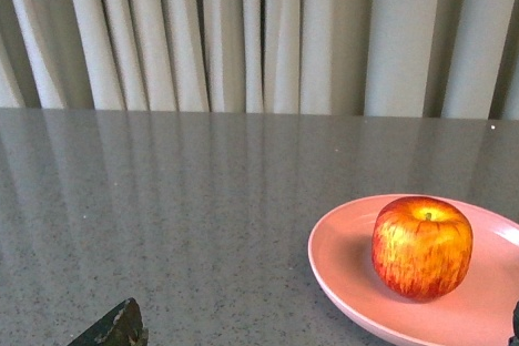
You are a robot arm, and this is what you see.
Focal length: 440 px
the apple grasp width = 7 cm
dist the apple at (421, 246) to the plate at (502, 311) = 9 cm
